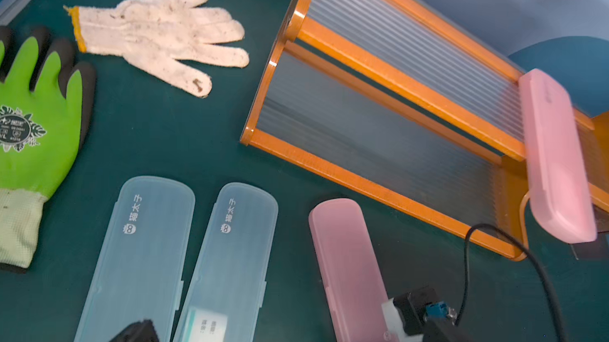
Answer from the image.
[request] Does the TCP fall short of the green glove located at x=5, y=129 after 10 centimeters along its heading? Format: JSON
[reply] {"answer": true}
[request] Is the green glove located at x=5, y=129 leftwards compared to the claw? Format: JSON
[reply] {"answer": true}
